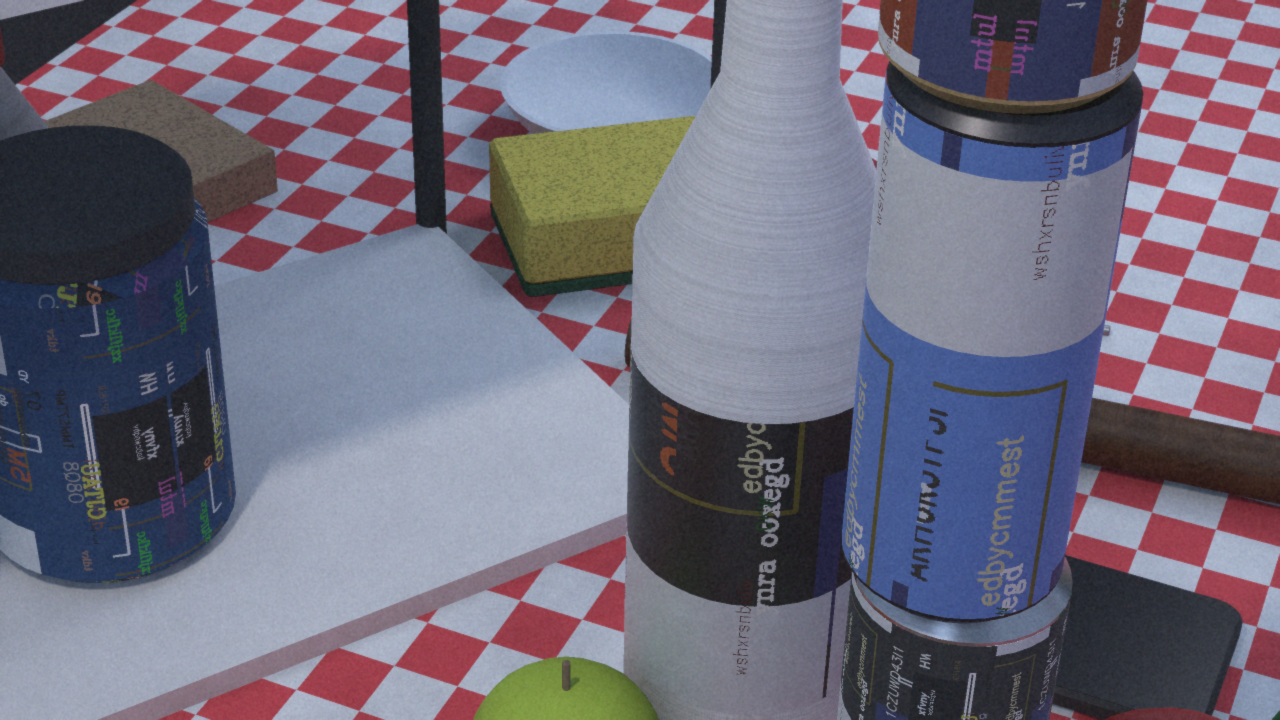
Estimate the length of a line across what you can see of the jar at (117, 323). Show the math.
Real size ≈ 15.3 cm
Edge pixels: (117, 581), (118, 128)
Size in pixels = √((118 - 117)² + (581 - 128)²) = 453 px
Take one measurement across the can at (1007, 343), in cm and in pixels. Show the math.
Real size ≈ 5.2 cm
Edge pixels: (861, 329), (1099, 352)
Size in pixels = √((1099 - 861)² + (352 - 329)²) = 239 px
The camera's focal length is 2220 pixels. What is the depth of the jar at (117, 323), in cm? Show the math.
Depth = focal length · real size / size in pixels = 2220 · 15.3 / 453 = 75.0 cm
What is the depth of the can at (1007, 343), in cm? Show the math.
Depth = focal length · real size / size in pixels = 2220 · 5.2 / 239 = 48.3 cm
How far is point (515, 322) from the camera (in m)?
0.90
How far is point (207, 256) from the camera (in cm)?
73.0
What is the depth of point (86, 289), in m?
0.69
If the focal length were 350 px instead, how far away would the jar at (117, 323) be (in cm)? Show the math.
Depth = focal length · real size / size in pixels = 350 · 15.3 / 453 = 11.8 cm
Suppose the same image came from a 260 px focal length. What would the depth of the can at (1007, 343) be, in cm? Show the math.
Depth = focal length · real size / size in pixels = 260 · 5.2 / 239 = 5.7 cm
